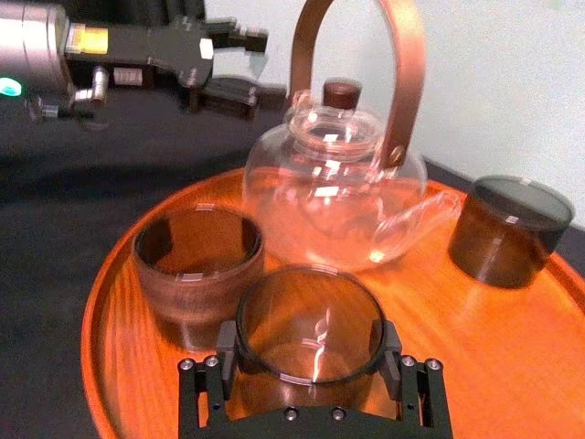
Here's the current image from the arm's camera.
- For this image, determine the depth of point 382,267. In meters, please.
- 0.279 meters
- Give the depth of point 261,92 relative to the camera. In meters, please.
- 0.269 meters
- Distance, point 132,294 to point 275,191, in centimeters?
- 12.0 centimeters
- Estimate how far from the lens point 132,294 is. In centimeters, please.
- 24.2 centimeters
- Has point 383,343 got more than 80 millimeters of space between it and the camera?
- yes
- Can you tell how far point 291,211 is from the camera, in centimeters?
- 24.6 centimeters
